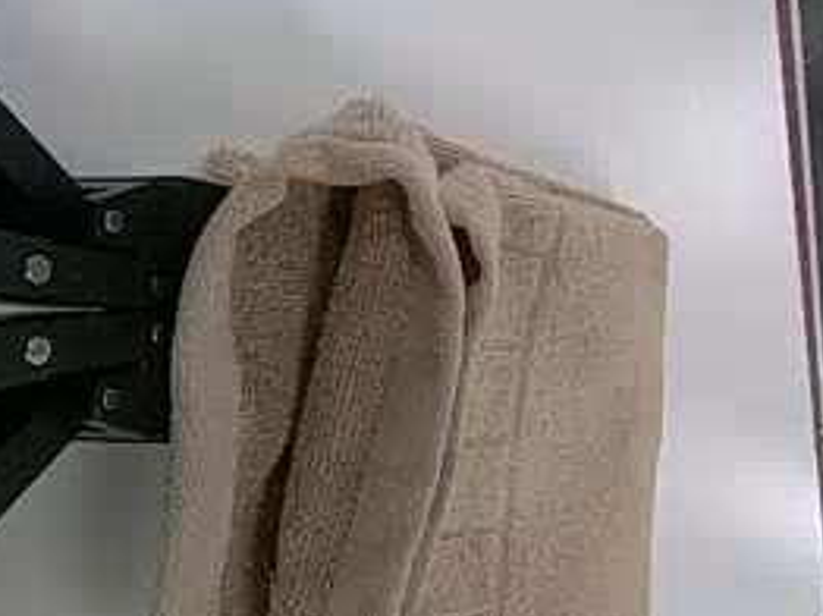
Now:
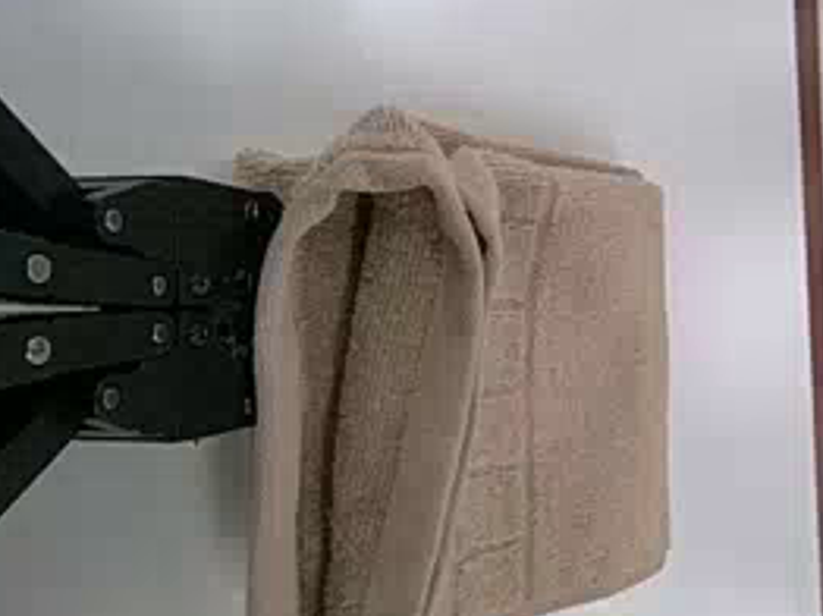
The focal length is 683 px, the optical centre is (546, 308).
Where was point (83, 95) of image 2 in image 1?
out of view
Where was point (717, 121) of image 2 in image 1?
out of view
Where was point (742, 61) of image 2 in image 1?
out of view
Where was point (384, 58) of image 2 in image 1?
out of view
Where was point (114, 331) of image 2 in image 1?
on the gripper
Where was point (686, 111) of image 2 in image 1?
out of view
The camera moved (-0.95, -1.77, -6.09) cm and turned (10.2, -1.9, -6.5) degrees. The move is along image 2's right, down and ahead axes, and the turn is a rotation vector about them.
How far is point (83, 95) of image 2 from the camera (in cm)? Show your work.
Match in image 1: out of view, so can't triangulate
Estimated depth ≈ 17.0 cm
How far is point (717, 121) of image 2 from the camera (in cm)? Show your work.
Match in image 1: out of view, so can't triangulate
Estimated depth ≈ 42.6 cm
